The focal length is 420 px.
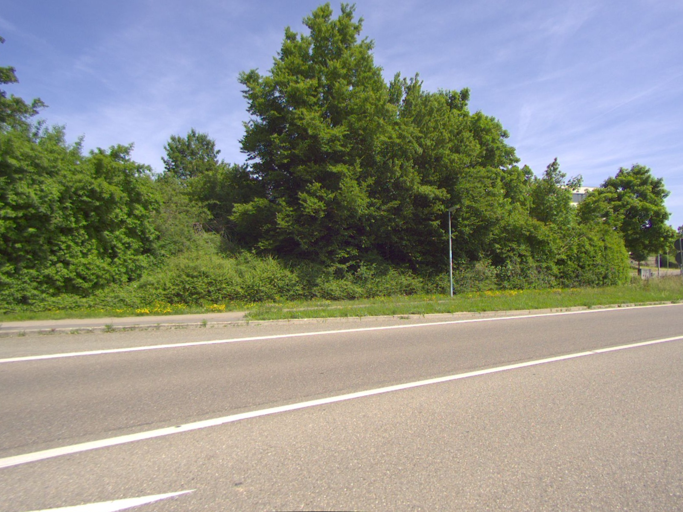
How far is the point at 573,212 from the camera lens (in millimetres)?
26873

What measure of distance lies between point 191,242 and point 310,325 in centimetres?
886

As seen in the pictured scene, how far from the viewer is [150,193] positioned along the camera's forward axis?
13.8 metres

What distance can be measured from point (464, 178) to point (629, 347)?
13.9 metres

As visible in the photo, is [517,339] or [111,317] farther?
[111,317]

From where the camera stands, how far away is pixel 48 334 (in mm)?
8052

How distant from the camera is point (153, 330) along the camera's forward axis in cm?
872

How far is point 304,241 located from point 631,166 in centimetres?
3321

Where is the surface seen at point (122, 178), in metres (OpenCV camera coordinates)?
(-7.20, -2.45, 13.52)

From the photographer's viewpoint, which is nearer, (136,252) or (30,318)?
(30,318)

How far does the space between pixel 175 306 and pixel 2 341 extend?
18.2 ft

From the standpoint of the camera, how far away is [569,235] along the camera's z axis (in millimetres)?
28281

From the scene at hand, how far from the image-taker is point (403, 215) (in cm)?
1958

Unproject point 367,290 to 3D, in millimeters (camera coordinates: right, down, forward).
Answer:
(1156, 1484, 18930)

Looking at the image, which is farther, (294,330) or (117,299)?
(117,299)

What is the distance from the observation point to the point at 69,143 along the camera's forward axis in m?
13.8

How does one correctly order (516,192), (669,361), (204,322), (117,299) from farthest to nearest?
1. (516,192)
2. (117,299)
3. (204,322)
4. (669,361)

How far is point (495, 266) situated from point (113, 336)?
21.5 metres

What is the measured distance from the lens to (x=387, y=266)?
19824 millimetres

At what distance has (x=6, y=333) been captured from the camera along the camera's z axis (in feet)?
26.3

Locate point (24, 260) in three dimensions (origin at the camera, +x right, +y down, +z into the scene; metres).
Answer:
(-8.81, 0.13, 11.28)

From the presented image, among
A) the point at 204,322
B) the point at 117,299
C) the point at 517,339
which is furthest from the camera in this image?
the point at 117,299

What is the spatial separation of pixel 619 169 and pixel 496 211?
913 inches
